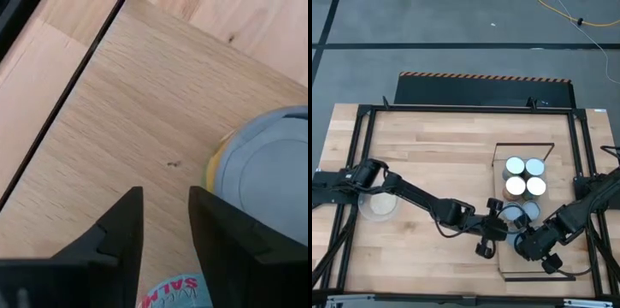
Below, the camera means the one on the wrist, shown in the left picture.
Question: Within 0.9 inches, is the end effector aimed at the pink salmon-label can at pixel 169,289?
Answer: No.

